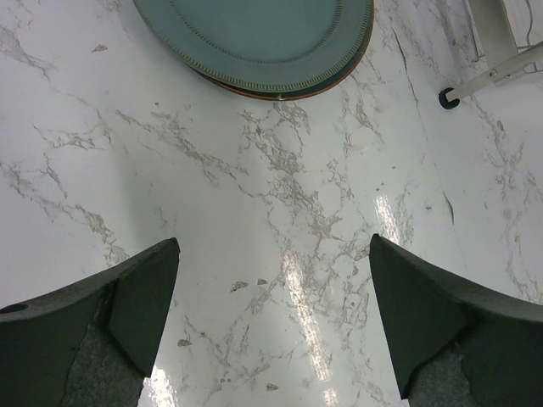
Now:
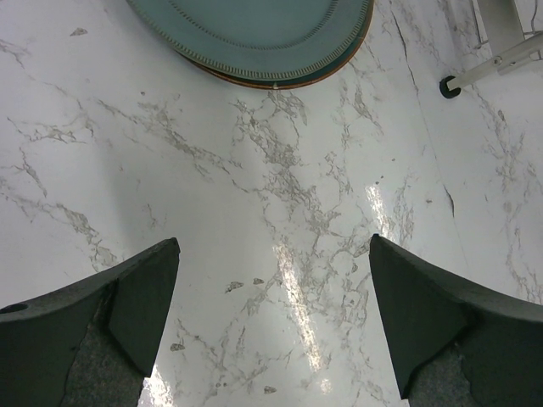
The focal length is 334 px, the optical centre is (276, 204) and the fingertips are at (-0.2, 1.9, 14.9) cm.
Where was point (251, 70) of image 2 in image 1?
[257, 82]
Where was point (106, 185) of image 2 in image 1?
[121, 188]
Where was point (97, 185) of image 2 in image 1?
[113, 188]
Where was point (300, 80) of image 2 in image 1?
[304, 91]
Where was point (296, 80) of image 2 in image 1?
[300, 92]
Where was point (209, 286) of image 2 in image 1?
[216, 285]
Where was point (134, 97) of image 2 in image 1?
[148, 108]
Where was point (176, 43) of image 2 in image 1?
[188, 58]
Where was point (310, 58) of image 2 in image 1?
[312, 72]
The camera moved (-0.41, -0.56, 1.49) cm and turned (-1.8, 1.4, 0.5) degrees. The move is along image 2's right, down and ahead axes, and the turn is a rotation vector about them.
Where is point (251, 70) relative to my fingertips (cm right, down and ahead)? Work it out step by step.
Same point in image 1: (257, 82)
Lens distortion: small
Without the rotation = (257, 82) rotated by (1.8, -1.4, -0.5) degrees = (247, 70)
Parallax in x = 247 - 251 = -4 px, too small to triangulate
Depth by eye ≈ 25.4 cm
Right of the camera = (x - centre x) · depth / focal length = (251 - 276) · 25.4 / 334 = -1.9 cm
Down from the camera = (y - centre y) · depth / focal length = (70 - 204) · 25.4 / 334 = -10.2 cm
Offset = (right, down, depth) - fingertips = (-1.9, -10.2, 25.4) - (-0.2, 1.9, 14.9) = (-1.7, -12.1, 10.5) cm
If I closed now, would that point be between the fingertips? no
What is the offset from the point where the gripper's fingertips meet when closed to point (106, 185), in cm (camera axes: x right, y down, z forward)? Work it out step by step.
Same point in image 1: (121, 188)
Lens distortion: small
Without the rotation = (121, 188) rotated by (1.8, -1.4, -0.5) degrees = (110, 179)
Parallax in y = 179 - 185 = -6 px, too small to triangulate
Depth by eye ≈ 24.7 cm
Right of the camera = (x - centre x) · depth / focal length = (106 - 276) · 24.7 / 334 = -12.6 cm
Down from the camera = (y - centre y) · depth / focal length = (185 - 204) · 24.7 / 334 = -1.4 cm
Offset = (right, down, depth) - fingertips = (-12.6, -1.4, 24.7) - (-0.2, 1.9, 14.9) = (-12.4, -3.3, 9.8) cm
If I closed now, would that point be between the fingertips? no
